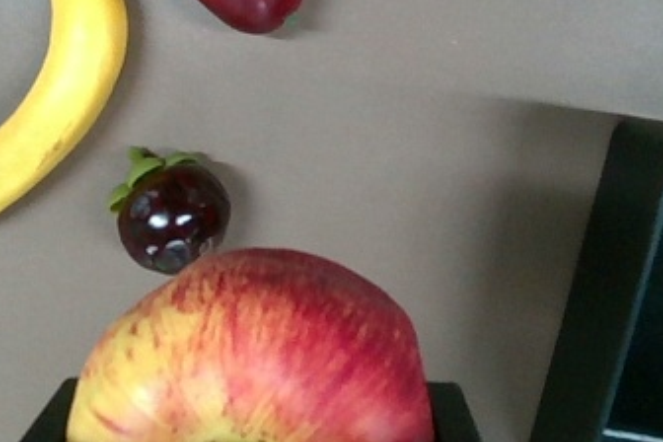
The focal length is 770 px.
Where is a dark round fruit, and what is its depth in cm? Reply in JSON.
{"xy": [176, 212], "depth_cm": 39.1}
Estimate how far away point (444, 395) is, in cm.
14.8
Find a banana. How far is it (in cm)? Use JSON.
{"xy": [68, 97], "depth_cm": 39.7}
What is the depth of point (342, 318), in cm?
13.1
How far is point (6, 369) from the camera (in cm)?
46.8
